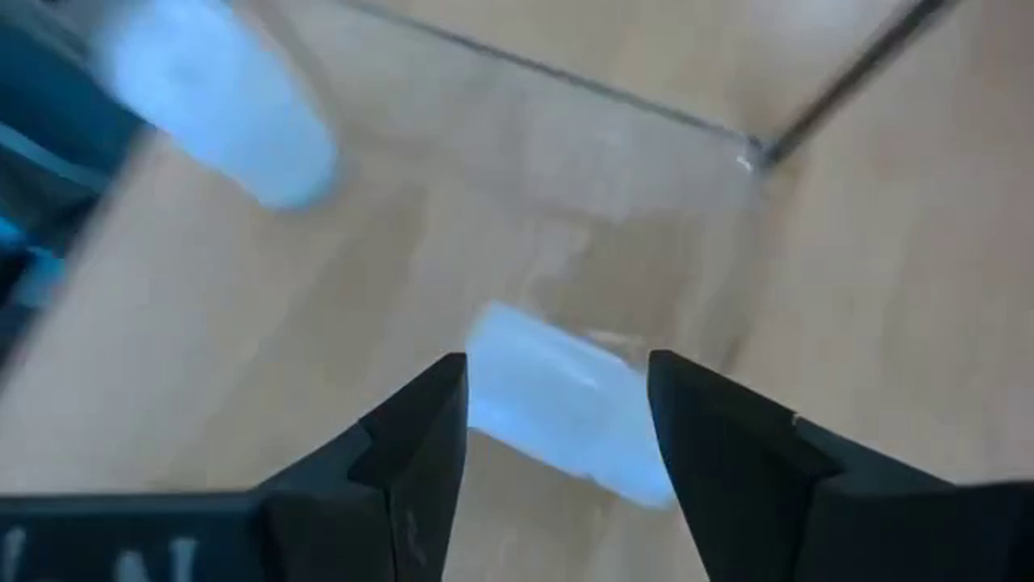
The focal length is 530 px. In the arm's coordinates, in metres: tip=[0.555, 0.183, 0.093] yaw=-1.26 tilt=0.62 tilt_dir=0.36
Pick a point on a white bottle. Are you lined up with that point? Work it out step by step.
White bottle: pixel (184, 65)
Spot straight below the gripper: (556, 395)
Error right in the image ≈ -0.084 m
Error up in the image ≈ 0.068 m
Image right, in the arm's axes = (cos(yaw), sin(yaw)) = (cos(-1.26), sin(-1.26)) = (0.306, -0.952)
Image up, in the arm's axes = (-sin(yaw), cos(yaw)) = (0.952, 0.306)
Move = error right × image right + error up × image up = -0.084 × (0.306, -0.952) + 0.068 × (0.952, 0.306) = (0.039, 0.101) m
Target = tip + move = (0.555, 0.183) + (0.039, 0.101) = (0.594, 0.284) m
Length of the move = √(0.039² + 0.101²) = 0.108 m
Lined up (within 0.02 m)? 0.108 ≥ 0.02, so no
